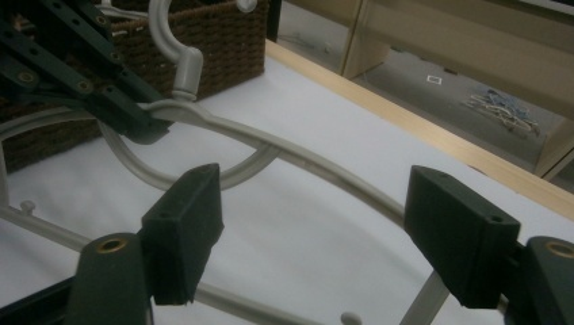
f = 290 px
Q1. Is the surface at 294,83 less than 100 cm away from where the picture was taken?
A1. Yes.

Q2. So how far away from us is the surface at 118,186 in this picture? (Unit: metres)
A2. 0.300 m.

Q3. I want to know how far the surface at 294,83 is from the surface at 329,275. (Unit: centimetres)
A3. 33.4 cm.

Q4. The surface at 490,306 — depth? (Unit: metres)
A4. 0.072 m.

